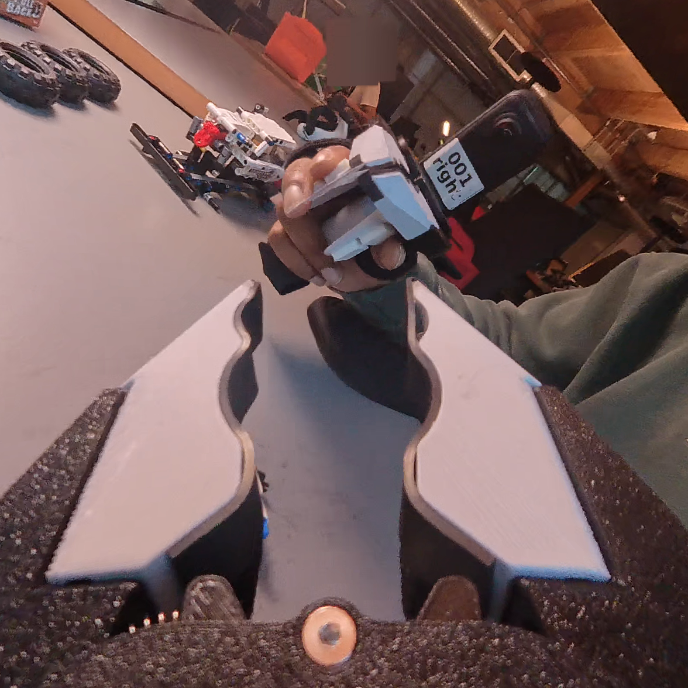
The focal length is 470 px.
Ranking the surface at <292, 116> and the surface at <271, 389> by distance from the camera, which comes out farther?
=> The surface at <292, 116>.
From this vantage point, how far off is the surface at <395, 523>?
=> About 0.297 m.
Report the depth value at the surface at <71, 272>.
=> About 0.264 m.
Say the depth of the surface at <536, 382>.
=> About 0.097 m.
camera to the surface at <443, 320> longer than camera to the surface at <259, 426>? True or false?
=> False.
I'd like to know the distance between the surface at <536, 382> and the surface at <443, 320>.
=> About 0.028 m.
